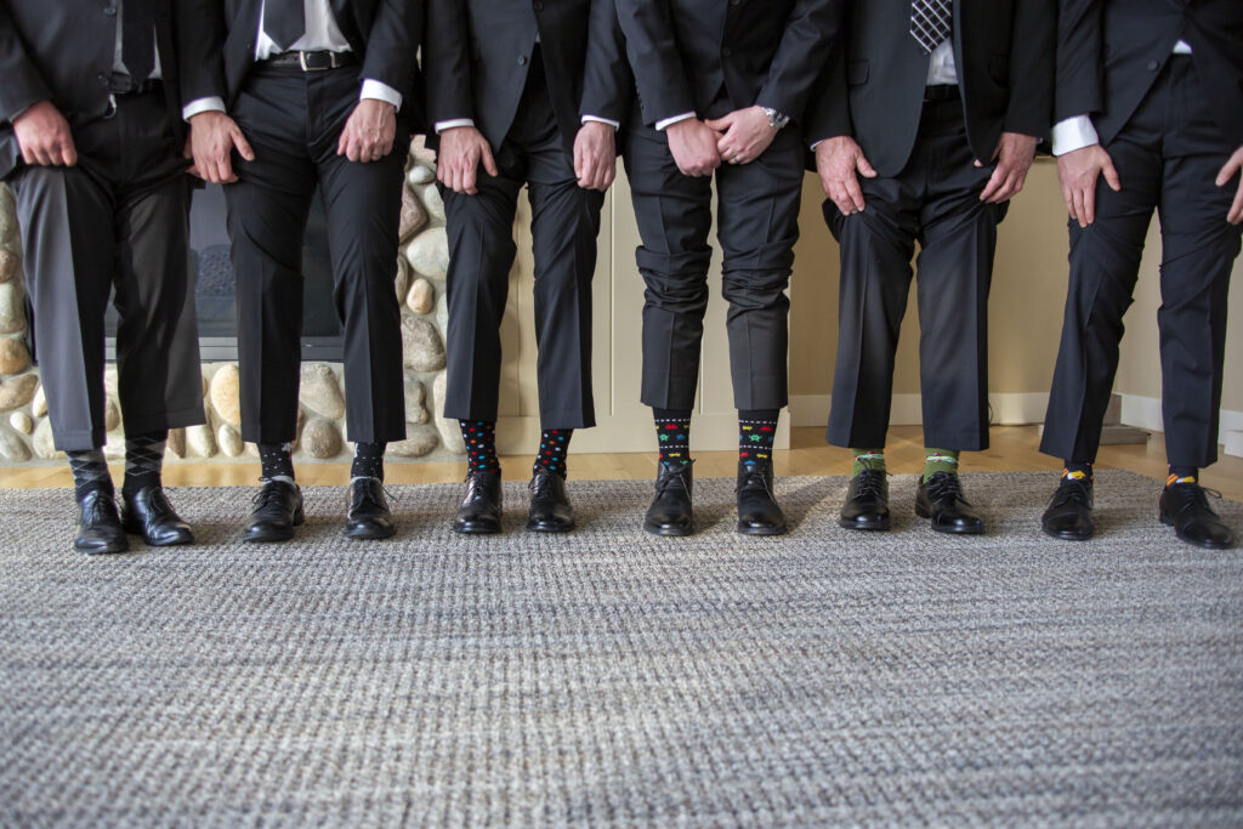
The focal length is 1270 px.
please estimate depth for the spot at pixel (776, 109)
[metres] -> Approximately 2.771 m.
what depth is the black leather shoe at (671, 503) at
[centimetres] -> Approximately 286.0 cm.
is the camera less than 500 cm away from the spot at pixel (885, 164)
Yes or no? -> Yes.
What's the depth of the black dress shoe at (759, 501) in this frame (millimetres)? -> Approximately 2857 mm.
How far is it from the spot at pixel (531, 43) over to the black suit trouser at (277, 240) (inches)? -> Approximately 27.6 in.
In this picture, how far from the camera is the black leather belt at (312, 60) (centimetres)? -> Approximately 273.7 cm.
